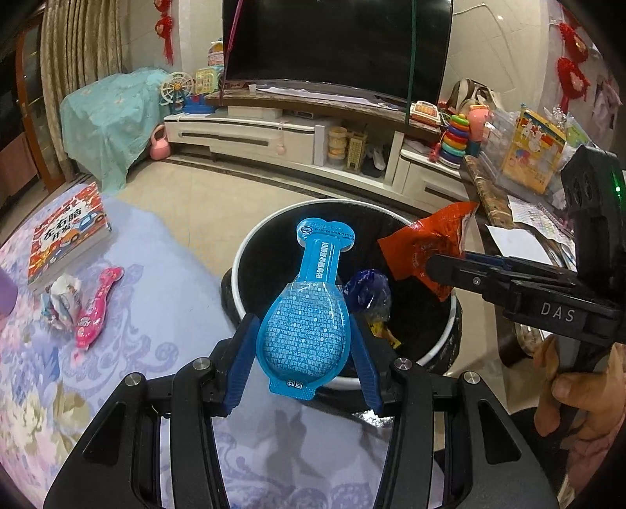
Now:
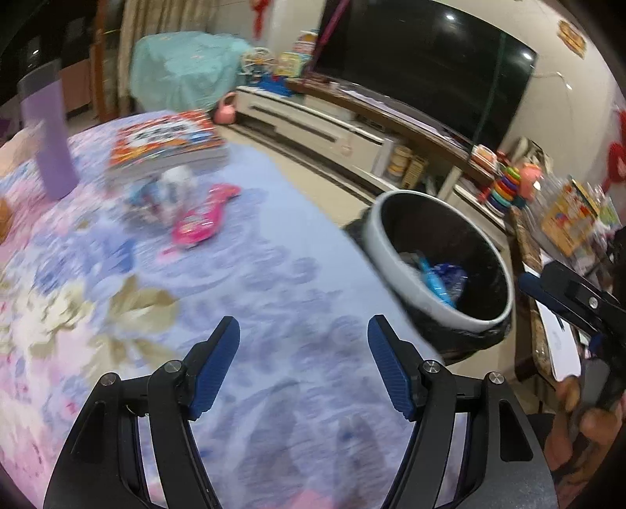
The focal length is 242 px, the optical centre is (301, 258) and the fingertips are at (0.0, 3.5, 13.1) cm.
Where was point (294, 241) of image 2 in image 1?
[158, 324]
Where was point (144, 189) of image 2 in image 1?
[50, 300]
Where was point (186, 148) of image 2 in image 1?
[76, 241]
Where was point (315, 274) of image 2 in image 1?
[174, 359]
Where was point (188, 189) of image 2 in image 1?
[76, 292]
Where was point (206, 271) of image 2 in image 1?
[99, 371]
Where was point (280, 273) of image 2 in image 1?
[147, 364]
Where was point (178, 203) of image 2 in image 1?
[70, 310]
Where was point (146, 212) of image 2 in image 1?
[55, 322]
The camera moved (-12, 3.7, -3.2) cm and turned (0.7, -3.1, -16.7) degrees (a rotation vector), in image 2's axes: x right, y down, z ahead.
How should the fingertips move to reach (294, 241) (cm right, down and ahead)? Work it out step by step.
Same point in image 1: (158, 324)
Lens distortion: too large to triangulate
Depth ≈ 21.7 cm
Right of the camera = (x - centre x) × depth / focal length = (294 - 301) × 21.7 / 242 = -0.6 cm
Down from the camera = (y - centre y) × depth / focal length = (241 - 258) × 21.7 / 242 = -1.5 cm
From the fingertips = (right, down, depth) - fingertips = (-0.6, -1.5, 21.7) - (0.0, 3.5, 13.1) = (-0.6, -5.0, 8.6) cm
Between the fingers? no
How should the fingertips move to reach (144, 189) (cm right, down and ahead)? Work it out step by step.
Same point in image 1: (50, 300)
Lens distortion: too large to triangulate
Depth ≈ 20.1 cm
Right of the camera ≈ -15.9 cm
Down from the camera ≈ -7.0 cm
From the fingertips = (right, down, depth) - fingertips = (-15.9, -7.0, 20.1) - (0.0, 3.5, 13.1) = (-15.9, -10.5, 7.0) cm
Between the fingers? no
